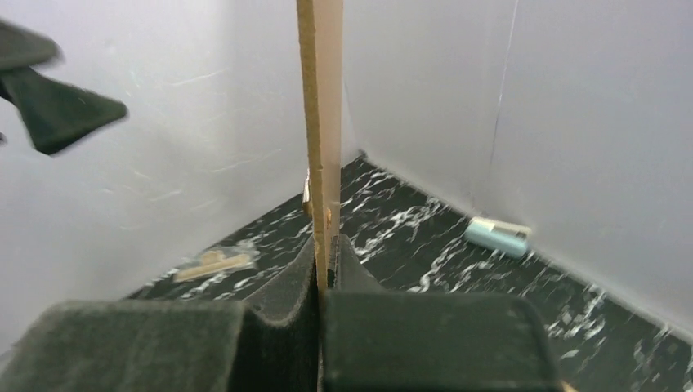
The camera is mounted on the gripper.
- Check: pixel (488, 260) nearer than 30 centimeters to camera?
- No
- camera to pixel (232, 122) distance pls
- 72.3 centimeters
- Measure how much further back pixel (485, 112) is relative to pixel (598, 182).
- 9.5 centimeters
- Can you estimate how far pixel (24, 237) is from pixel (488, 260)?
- 78.9 centimeters
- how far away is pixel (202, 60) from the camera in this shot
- 64.0 centimeters
